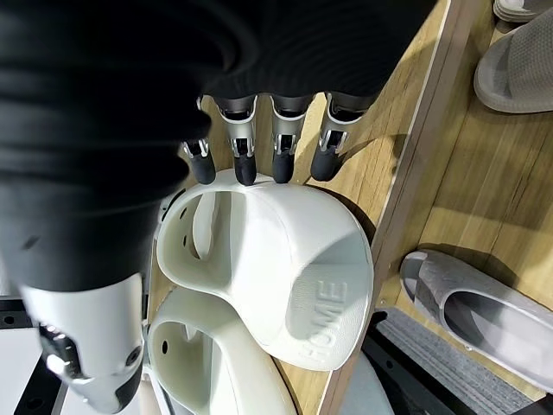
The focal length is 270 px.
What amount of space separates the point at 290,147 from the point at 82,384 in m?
0.126

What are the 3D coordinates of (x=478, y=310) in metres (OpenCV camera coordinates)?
(0.275, 0.115, 0.351)

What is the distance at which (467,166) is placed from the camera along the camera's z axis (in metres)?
0.400

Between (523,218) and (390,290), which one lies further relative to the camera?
(390,290)

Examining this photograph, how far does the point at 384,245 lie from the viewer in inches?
5.83

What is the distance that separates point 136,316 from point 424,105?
146 millimetres

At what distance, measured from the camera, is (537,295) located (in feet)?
1.054

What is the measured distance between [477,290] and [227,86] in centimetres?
39.9

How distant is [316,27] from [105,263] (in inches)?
2.67

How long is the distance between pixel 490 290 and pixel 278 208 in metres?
0.339

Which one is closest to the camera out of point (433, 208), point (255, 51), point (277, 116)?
point (255, 51)

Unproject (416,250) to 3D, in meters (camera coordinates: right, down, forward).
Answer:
(0.259, 0.049, 0.463)

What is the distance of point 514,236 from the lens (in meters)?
0.348

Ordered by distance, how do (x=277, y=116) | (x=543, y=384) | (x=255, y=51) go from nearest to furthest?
(x=255, y=51), (x=277, y=116), (x=543, y=384)

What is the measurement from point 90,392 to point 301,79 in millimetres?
104

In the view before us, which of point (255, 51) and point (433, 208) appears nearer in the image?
point (255, 51)

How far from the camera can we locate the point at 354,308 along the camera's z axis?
0.132 metres

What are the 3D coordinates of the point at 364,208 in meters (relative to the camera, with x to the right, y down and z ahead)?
(0.056, -0.007, 0.152)

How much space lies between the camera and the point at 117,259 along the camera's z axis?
63 mm

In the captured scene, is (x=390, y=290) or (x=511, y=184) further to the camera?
(x=390, y=290)

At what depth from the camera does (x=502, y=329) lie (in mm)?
328

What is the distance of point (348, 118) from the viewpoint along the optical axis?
11.2 centimetres

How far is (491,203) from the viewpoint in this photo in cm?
37.5
